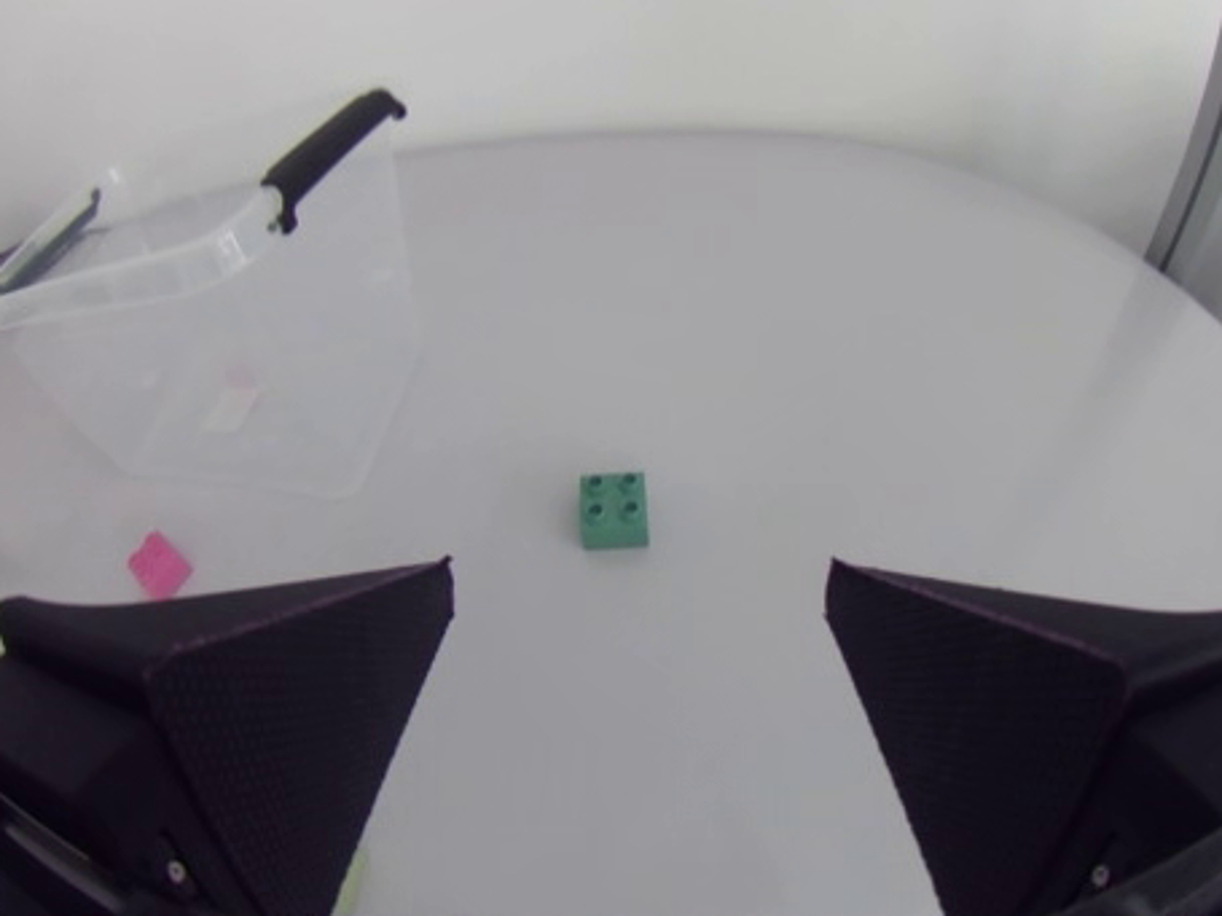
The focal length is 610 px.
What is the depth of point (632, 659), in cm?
25.0
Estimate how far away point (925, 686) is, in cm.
7.1
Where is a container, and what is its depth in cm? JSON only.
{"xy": [280, 307], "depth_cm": 22.4}
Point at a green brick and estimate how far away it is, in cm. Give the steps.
Location: (613, 492)
Opposite edges: (610, 473), (614, 545)
Span in pixels = sqrt((614 - 610)^2 + (545 - 473)^2) = 72 px
Real span ≈ 3.5 cm
Distance = focal length * real span / span in pixels = 610 * 3.5 / 72 = 29.7 cm
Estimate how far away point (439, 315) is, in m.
0.419
